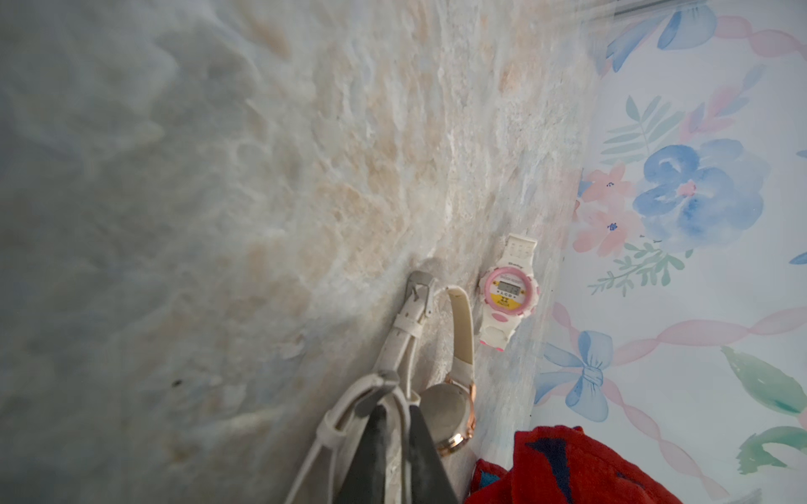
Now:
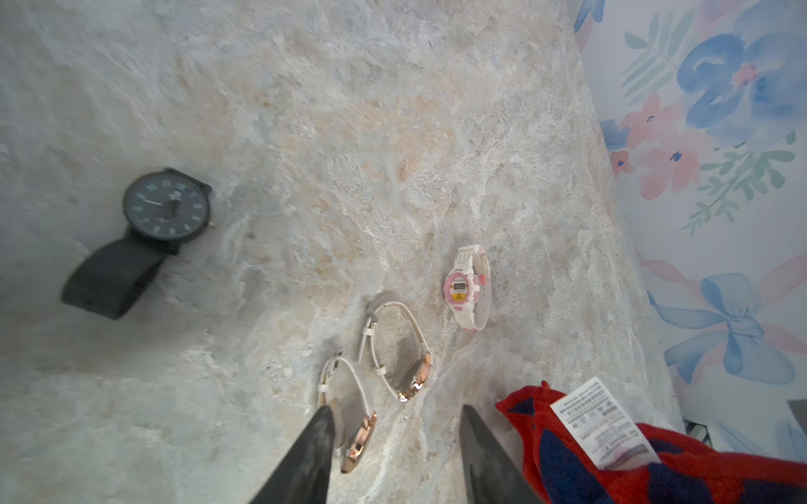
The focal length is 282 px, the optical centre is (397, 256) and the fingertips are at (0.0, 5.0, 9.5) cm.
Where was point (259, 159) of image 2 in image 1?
out of view
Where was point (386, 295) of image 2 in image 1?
[434, 265]
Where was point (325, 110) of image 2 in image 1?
out of view
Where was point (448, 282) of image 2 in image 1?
[492, 275]
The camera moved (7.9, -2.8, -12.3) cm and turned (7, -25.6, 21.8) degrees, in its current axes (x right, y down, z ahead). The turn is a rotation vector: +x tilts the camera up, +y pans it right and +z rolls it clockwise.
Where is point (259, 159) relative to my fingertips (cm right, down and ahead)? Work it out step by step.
Same point in image 1: out of view, so can't triangulate
Estimated depth ≈ 20.0 cm
Right of the camera ≈ -9.8 cm
Down from the camera ≈ -6.5 cm
From the fingertips = (right, down, depth) - fingertips = (-9.8, -6.5, 20.0) - (0.0, 5.0, 9.5) = (-9.8, -11.5, 10.5) cm
Is that point where the fingertips would close? no
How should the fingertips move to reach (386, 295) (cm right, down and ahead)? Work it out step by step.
Same point in image 1: (434, 265)
Lens distortion: small
With the camera's turn undone = (434, 265) rotated by (-7, 25.6, -21.8) degrees = (587, 260)
Disparity in x = 587 - 386 = 201 px
Pixels from centre = 587 - 397 = 190 px
Depth = (focal length · move right - pixels from centre · move ahead) / disparity = (282 · 7.9 - 190 · (-12.3)) / 201 = (2227.8 - (-2337)) / 201 = 4564.8 / 201 = 22.7 cm
Right of the camera ≈ -0.9 cm
Down from the camera ≈ 2.9 cm
From the fingertips = (right, down, depth) - fingertips = (-0.9, 2.9, 22.7) - (0.0, 5.0, 9.5) = (-0.9, -2.1, 13.2) cm
Is that point where the fingertips would close? no
